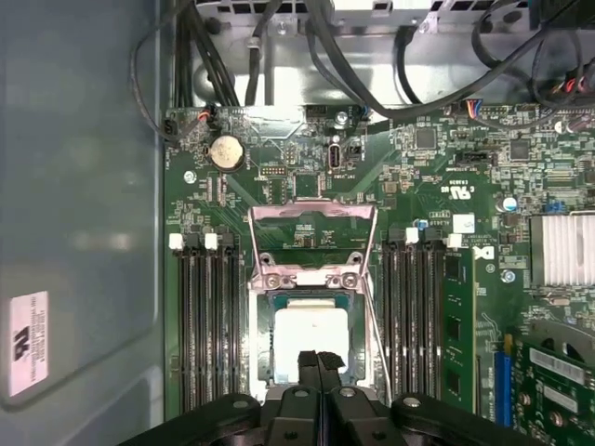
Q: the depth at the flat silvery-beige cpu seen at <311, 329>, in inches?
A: 8.6 inches
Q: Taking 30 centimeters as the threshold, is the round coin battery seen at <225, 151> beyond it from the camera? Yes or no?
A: no
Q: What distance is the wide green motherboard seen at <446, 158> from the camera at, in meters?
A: 0.228 meters
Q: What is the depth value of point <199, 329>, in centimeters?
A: 22.6 centimeters
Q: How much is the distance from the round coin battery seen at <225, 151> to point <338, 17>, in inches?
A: 4.0 inches
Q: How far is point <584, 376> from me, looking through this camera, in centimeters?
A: 16.1 centimeters
